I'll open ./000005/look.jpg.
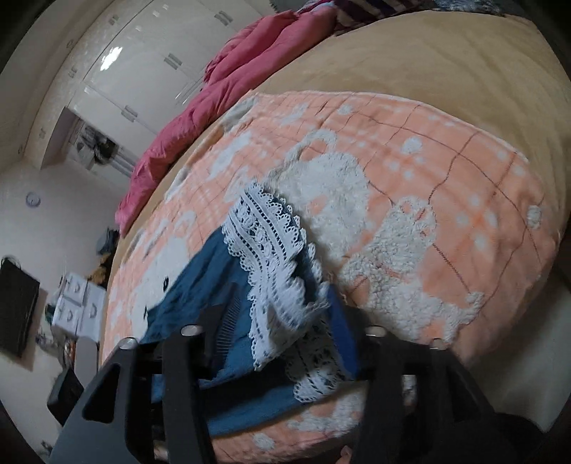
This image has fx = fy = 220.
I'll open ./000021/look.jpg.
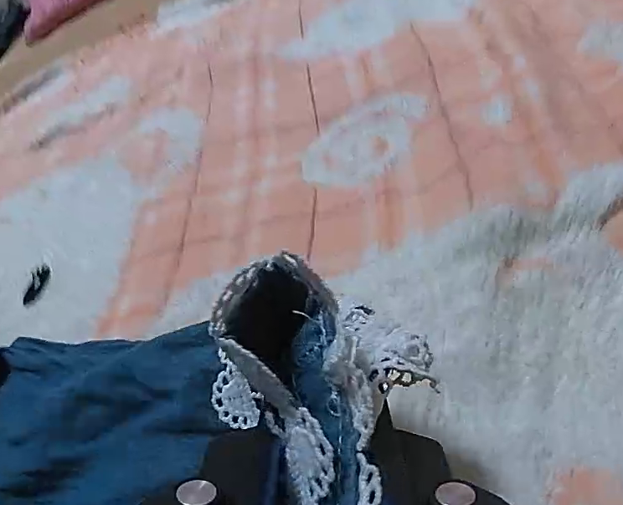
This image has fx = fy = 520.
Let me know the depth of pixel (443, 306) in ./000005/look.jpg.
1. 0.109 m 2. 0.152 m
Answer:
1.
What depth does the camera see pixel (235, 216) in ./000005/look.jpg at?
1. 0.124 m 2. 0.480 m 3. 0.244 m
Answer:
3.
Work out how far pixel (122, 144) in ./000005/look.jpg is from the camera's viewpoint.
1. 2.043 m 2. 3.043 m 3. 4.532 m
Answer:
1.
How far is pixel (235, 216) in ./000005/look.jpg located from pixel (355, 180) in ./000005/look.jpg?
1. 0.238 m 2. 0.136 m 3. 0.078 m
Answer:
2.
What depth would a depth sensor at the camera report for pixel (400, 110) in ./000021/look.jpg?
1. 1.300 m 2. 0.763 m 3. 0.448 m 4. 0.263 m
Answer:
4.
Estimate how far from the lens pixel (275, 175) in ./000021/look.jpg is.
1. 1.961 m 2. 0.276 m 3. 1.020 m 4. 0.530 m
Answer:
2.
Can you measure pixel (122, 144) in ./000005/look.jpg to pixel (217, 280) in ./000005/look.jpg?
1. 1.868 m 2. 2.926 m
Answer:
2.
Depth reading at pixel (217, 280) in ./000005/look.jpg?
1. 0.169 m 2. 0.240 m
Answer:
2.
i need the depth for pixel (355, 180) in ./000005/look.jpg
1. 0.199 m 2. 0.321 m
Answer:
1.
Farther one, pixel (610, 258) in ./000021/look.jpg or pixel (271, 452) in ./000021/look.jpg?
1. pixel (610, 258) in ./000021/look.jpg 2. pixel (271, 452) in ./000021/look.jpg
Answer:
1.
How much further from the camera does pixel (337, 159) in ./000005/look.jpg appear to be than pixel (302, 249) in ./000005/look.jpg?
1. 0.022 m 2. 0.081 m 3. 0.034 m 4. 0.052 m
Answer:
4.
